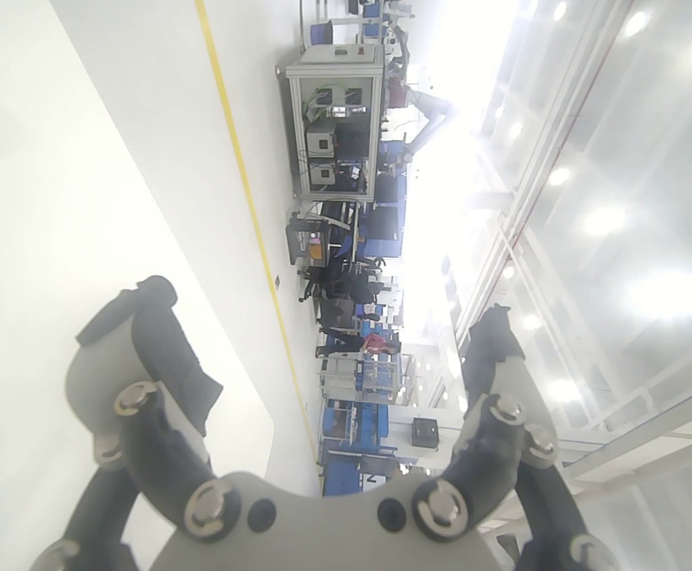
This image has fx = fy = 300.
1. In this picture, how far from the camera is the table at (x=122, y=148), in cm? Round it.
33 centimetres
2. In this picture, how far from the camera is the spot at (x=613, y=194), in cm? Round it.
425 centimetres
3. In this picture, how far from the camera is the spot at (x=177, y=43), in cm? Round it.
135 centimetres
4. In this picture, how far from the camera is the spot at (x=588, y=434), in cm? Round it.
437 centimetres
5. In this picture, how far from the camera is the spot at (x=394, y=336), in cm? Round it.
630 centimetres
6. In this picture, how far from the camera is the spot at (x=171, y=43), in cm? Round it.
132 centimetres
